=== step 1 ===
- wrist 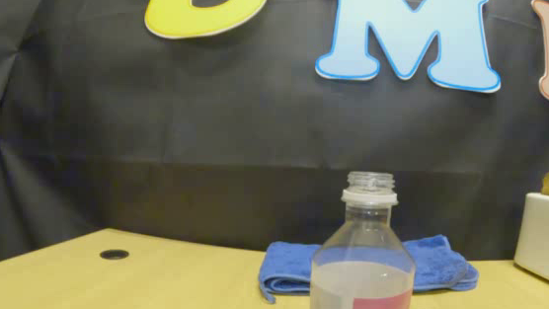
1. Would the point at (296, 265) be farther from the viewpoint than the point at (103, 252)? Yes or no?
no
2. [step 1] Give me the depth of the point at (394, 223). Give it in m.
0.580
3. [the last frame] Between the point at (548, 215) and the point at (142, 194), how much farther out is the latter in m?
0.295
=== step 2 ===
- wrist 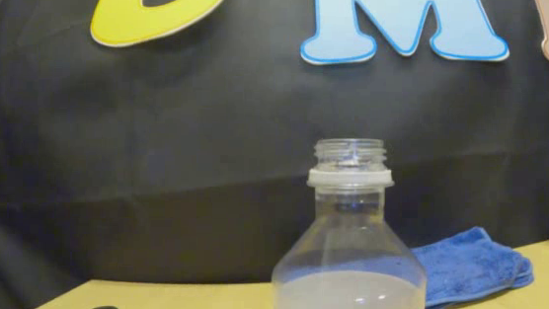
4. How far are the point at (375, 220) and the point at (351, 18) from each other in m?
0.510
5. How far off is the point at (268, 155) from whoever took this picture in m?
0.509
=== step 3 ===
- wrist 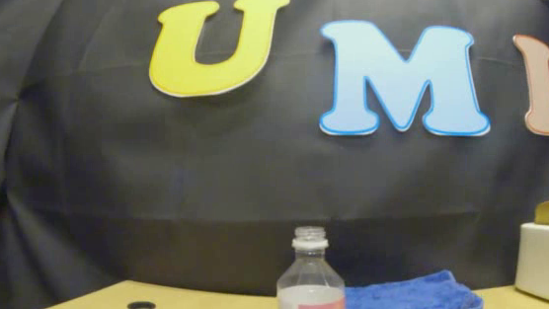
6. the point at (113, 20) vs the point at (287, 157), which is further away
point at (113, 20)
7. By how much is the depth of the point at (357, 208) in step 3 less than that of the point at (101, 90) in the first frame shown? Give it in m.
0.105
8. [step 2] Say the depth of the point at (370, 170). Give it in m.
0.105
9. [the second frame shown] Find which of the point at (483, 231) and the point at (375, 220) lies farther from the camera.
point at (483, 231)
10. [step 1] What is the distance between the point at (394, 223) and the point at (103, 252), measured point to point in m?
0.617
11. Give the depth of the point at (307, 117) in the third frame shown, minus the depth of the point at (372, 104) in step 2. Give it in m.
0.193
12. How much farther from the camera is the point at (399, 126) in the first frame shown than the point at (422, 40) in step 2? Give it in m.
0.094
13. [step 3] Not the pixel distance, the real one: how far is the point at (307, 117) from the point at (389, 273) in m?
0.427
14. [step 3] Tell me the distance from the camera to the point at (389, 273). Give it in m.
0.596
